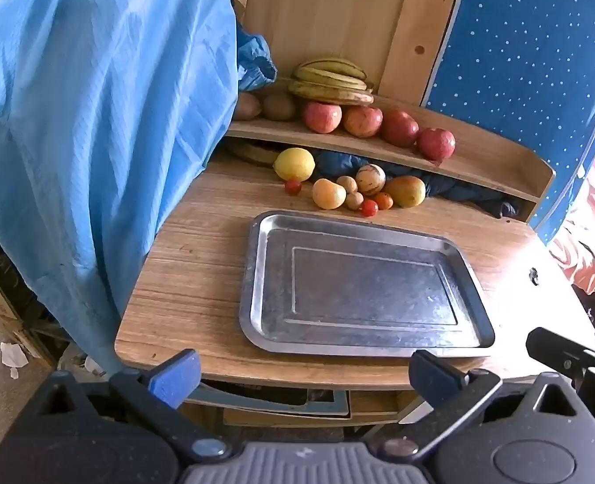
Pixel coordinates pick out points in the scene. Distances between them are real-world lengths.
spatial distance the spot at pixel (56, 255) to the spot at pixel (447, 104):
71.3 cm
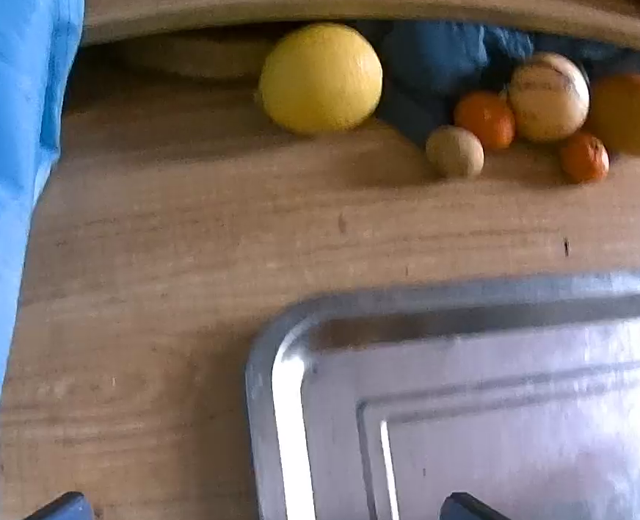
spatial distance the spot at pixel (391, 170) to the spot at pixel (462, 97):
6.1 cm
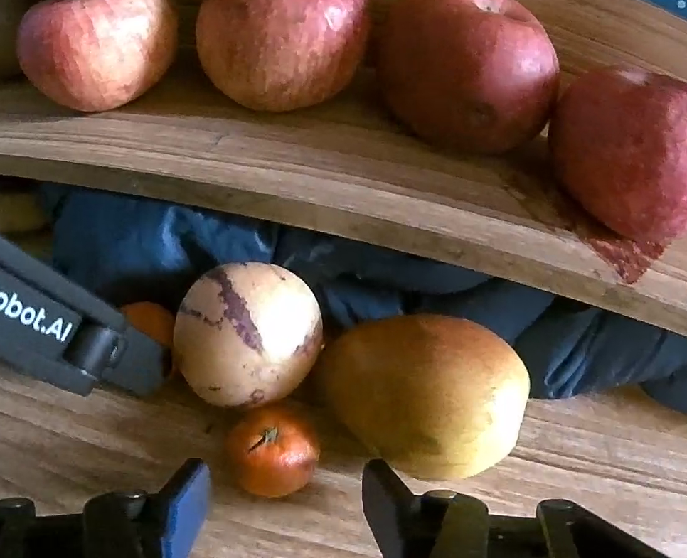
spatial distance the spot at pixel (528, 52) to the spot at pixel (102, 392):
19.3 cm
